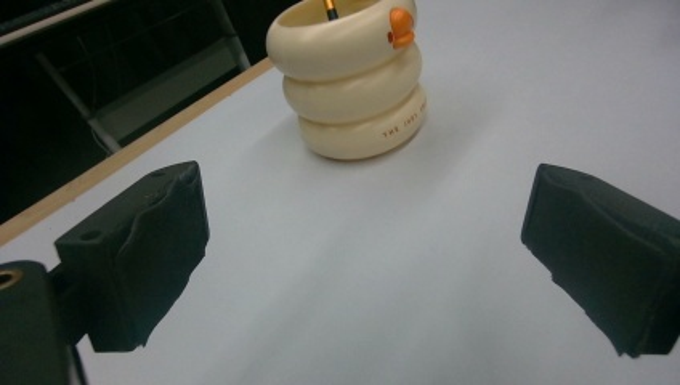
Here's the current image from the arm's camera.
Measured from the camera, the spot at column 433, row 259 is 184 millimetres away.
Measured from the camera, the orange knob located at column 400, row 26 is 202 millimetres away.
Measured from the camera, the holder located at column 350, row 76 is 217 millimetres away.
Measured from the camera, the spot at column 186, row 215 is 84 millimetres away.
Measured from the camera, the spot at column 90, row 305 is 64 millimetres away.
Measured from the camera, the spot at column 37, row 254 is 282 millimetres away.
The estimated depth of the spot at column 55, row 109 from the camera is 1313 millimetres.
Measured from the camera, the spot at column 342, row 299 is 180 millimetres away.
